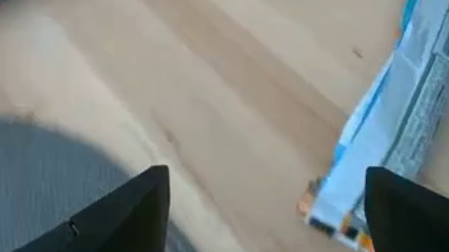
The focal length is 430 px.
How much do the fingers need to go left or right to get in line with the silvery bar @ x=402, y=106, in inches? right by 2.2 in
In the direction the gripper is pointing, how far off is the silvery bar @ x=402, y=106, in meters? around 0.056 m
